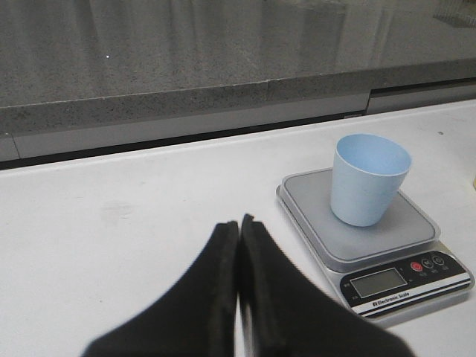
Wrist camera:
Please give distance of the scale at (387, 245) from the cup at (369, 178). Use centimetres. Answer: Estimated: 8.7 centimetres.
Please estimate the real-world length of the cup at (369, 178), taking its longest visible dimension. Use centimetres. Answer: It measures roughly 10.2 centimetres.
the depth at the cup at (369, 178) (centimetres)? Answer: 35.4 centimetres or so.
